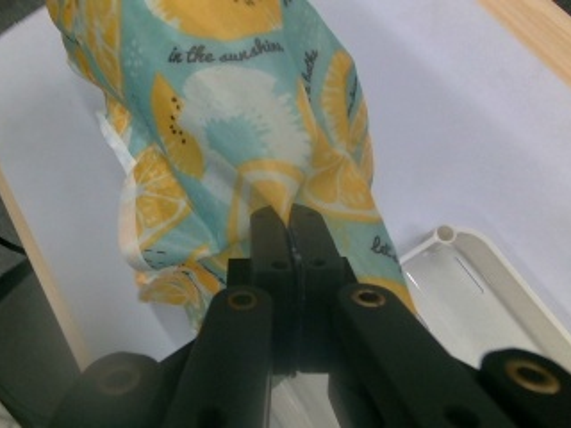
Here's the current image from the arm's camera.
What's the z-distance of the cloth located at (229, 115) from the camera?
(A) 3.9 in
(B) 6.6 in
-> (A) 3.9 in
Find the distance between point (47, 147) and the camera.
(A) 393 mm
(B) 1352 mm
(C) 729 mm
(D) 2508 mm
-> (A) 393 mm
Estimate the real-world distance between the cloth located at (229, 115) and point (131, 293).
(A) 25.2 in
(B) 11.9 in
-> (B) 11.9 in
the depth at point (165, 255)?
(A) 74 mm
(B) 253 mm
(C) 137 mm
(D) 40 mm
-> (C) 137 mm
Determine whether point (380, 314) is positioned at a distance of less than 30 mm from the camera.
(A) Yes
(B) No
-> (B) No
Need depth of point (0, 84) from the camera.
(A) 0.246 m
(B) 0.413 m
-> (B) 0.413 m
